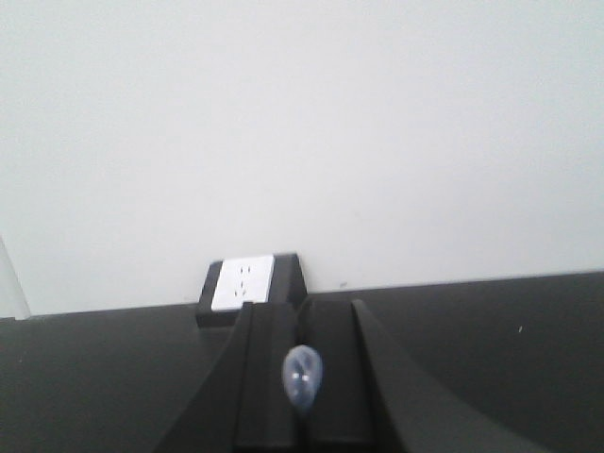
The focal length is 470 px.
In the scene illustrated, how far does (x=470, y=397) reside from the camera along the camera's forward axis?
1.376 ft

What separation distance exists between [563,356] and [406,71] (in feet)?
1.19

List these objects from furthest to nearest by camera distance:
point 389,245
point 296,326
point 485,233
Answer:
point 389,245
point 485,233
point 296,326

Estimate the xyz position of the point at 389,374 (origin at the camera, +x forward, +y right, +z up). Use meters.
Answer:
(0.085, 0.016, -0.030)

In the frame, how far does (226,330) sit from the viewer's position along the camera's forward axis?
667mm

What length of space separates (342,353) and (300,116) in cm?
56.9

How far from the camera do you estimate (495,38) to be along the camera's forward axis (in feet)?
1.79

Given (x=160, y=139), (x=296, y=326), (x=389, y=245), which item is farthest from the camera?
(x=160, y=139)

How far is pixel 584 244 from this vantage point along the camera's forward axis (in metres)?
0.58

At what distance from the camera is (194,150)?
704 mm

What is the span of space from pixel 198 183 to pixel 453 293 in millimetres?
403

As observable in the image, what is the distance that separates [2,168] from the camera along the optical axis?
82.5 cm

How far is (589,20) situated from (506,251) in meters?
0.28

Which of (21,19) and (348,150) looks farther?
(21,19)

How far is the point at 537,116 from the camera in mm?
558

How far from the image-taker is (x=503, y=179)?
1.942 feet

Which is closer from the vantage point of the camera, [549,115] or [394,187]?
[549,115]

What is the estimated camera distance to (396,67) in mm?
589

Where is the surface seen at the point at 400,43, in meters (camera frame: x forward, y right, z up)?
(0.579, 0.121, 0.208)

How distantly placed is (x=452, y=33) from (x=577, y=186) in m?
0.24

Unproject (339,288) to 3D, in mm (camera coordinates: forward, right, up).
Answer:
(706, 56, -116)

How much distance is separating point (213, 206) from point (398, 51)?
350mm

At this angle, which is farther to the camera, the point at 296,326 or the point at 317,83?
the point at 317,83
